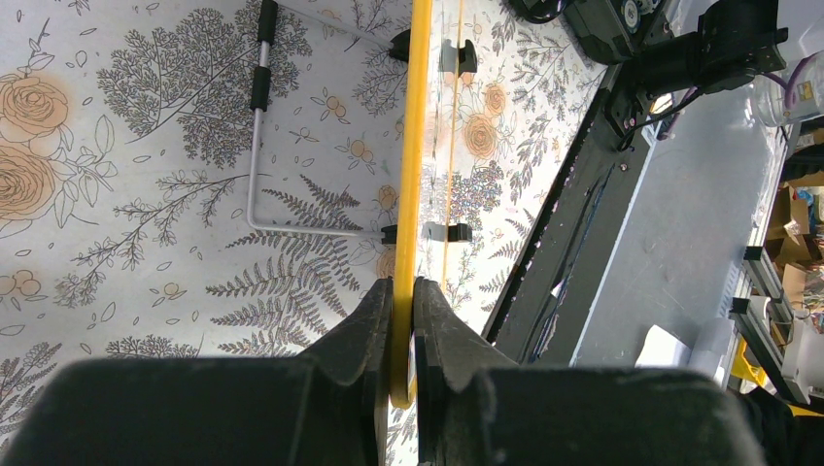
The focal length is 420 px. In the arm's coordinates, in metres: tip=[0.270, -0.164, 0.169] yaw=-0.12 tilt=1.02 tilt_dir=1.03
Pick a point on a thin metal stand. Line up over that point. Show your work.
Thin metal stand: at (254, 146)
Where the gripper would land: (278, 268)
Gap right in the image ≈ -0.019 m
Gap up in the image ≈ 0.080 m
Image right, in the arm's axes = (cos(yaw), sin(yaw)) = (cos(-0.12), sin(-0.12)) = (0.993, -0.120)
Image up, in the arm's axes = (-sin(yaw), cos(yaw)) = (0.120, 0.993)
Move = gap right · image right + gap up · image up = -0.019 · (0.993, -0.120) + 0.080 · (0.120, 0.993) = (-0.009, 0.082) m
New position = tip + move = (0.270, -0.164) + (-0.009, 0.082) = (0.261, -0.082) m
Length of the move = √((-0.009)² + 0.082²) = 0.082 m
Lined up already (within 0.02 m)? 0.082 ≥ 0.02, so no
